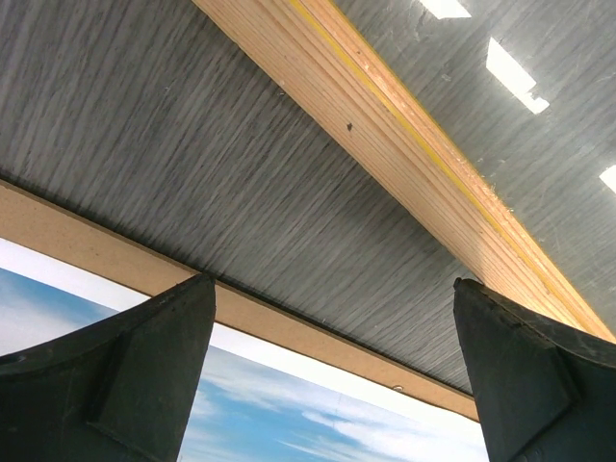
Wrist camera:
How far away from the viewer does point column 283, row 210 sit? I need it in centimetres.
~14.2 centimetres

How far away from the viewer does point column 546, row 42 sit? I need it in centimetres.
~10.6 centimetres

How far away from the viewer does point column 24, row 429 sit? I need it in centimetres.
~6.4 centimetres

How far away from the viewer does point column 59, row 382 sit? I need it in centimetres.
~7.0 centimetres

How far away from the viewer does point column 500, row 329 sit? I need it in centimetres.
~10.2 centimetres

How far away from the viewer does point column 509, row 379 sit? I need it in centimetres.
~9.7 centimetres

Could you tell me how far apart point column 509, row 379 and point column 500, row 329 really are? I need it in centimetres.
~1.2 centimetres

Compute the norm of the vector from point column 546, row 42 to point column 24, row 429. I need it in centimetres.
~13.9 centimetres

